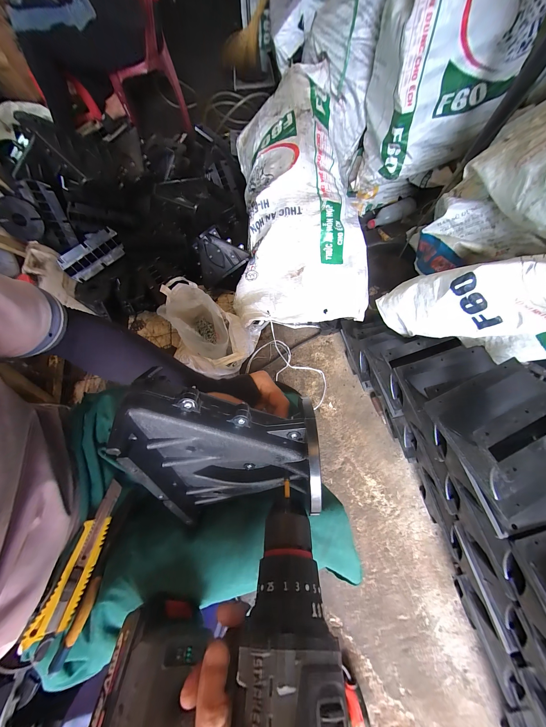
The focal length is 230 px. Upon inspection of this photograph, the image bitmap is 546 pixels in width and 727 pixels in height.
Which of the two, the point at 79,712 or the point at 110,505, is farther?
the point at 79,712

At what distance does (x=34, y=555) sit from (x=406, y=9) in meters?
1.420

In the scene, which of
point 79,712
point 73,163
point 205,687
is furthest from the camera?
point 73,163

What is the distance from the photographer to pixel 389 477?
70.8cm

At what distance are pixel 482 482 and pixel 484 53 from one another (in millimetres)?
1160

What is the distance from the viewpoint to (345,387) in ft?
2.632

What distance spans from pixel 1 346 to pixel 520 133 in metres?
1.005

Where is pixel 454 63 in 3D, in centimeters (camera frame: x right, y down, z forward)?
(52.5, -86.7, 66.3)

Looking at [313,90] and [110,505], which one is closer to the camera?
[110,505]

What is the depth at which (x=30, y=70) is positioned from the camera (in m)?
1.406

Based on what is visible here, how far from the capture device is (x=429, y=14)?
601mm

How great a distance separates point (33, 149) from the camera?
0.702 meters

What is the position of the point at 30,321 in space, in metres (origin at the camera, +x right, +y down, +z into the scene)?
(-0.269, -0.047, 0.255)

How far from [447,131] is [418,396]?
3.043ft

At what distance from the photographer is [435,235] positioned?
28.08 inches

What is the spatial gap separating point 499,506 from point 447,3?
1.193m

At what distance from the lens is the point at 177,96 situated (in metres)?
1.469

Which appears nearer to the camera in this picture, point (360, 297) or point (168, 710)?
point (168, 710)

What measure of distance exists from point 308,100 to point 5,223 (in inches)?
42.46

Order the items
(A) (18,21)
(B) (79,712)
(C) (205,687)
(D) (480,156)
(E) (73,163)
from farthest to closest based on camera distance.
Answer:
(A) (18,21), (E) (73,163), (D) (480,156), (B) (79,712), (C) (205,687)

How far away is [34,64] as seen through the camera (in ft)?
4.533

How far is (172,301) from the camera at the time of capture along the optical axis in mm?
701

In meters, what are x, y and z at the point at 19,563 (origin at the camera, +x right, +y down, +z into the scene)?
(-0.296, 0.234, 0.268)
